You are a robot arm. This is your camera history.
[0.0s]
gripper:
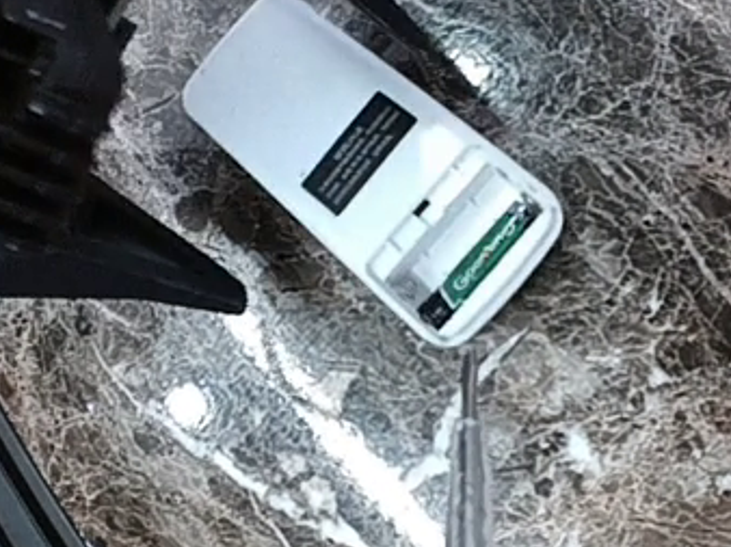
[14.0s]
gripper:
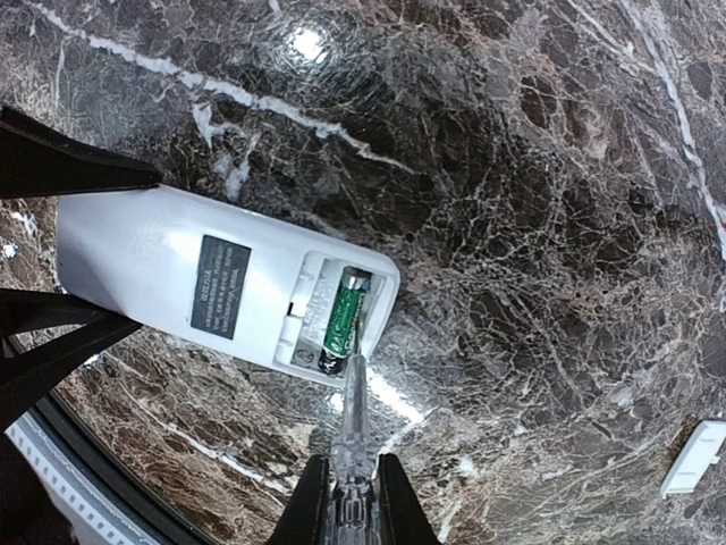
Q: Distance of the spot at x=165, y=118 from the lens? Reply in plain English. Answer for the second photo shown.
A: Maybe 14.5 centimeters.
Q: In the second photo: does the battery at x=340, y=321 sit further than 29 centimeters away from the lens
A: no
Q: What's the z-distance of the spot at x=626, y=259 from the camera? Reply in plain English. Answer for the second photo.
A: Looks like 12.9 centimeters.
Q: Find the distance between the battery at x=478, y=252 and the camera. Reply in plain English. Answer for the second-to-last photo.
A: The battery at x=478, y=252 sits about 20.6 centimeters away.
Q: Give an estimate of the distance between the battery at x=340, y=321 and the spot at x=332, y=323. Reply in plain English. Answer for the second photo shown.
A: roughly 0.3 centimeters
